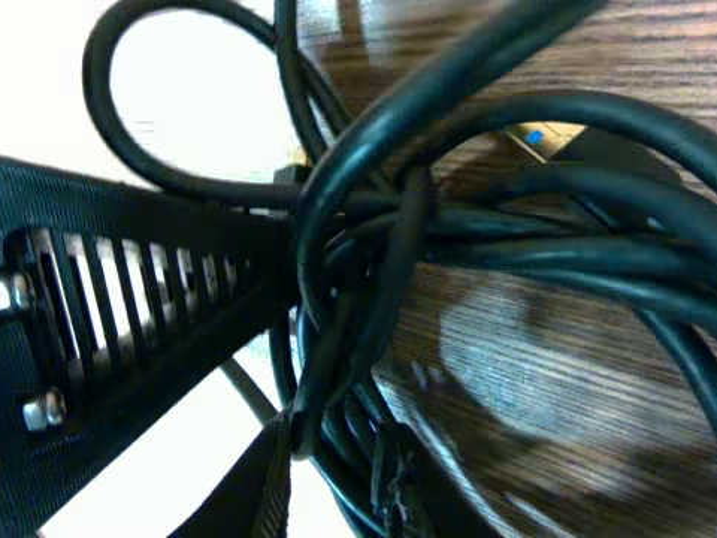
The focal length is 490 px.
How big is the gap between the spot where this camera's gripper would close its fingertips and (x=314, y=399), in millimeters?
11

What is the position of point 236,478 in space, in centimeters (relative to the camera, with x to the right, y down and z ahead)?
(-1.7, 3.0, 6.8)

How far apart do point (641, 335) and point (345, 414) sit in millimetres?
68

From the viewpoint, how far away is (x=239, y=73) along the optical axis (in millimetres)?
145

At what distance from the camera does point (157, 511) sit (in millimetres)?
243

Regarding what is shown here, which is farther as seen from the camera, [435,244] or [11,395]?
[435,244]

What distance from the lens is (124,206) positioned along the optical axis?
3.32 inches

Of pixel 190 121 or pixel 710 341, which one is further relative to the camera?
pixel 190 121

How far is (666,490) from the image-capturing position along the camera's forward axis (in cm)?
10.2

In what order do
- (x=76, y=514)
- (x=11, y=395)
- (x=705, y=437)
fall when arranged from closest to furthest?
(x=11, y=395), (x=705, y=437), (x=76, y=514)

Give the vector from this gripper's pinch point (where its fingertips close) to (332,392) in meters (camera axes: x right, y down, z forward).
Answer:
(-0.002, -0.008, 0.009)

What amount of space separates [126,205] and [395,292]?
5.2 centimetres

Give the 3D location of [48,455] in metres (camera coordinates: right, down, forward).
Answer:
(-0.052, 0.031, 0.078)

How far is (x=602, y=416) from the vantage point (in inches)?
4.19

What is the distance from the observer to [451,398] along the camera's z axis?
127 mm

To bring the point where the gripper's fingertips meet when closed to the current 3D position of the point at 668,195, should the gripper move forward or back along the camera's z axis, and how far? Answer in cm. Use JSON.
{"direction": "back", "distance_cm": 2.0}

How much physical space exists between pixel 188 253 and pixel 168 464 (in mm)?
170

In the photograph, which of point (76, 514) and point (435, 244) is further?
point (76, 514)

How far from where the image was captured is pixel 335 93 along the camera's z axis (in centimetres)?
12.6

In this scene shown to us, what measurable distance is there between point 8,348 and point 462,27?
0.106 meters

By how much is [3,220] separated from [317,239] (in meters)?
0.054

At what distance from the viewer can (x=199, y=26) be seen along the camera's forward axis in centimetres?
15.0

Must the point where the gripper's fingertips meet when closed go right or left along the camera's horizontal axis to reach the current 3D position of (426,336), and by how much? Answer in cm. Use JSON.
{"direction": "right", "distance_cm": 2.1}

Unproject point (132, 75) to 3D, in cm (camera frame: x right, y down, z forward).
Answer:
(-8.4, -7.2, 17.5)

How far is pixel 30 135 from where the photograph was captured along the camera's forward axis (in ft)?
0.768

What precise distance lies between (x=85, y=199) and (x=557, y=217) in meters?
0.088

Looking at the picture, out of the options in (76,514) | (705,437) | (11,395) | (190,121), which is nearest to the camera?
(11,395)
